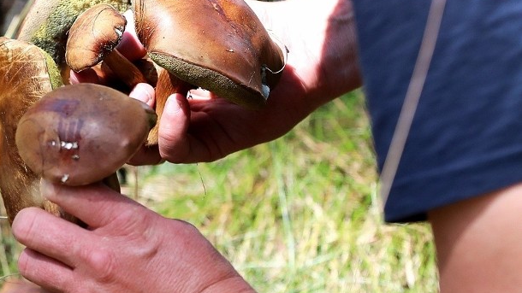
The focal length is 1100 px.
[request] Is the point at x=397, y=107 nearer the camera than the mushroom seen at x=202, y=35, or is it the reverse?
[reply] the point at x=397, y=107
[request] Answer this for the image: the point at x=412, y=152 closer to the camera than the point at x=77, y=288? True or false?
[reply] true
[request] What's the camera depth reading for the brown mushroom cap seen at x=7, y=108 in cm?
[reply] 46.5 centimeters
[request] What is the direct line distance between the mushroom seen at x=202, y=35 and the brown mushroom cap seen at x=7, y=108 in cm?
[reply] 8.8 centimeters
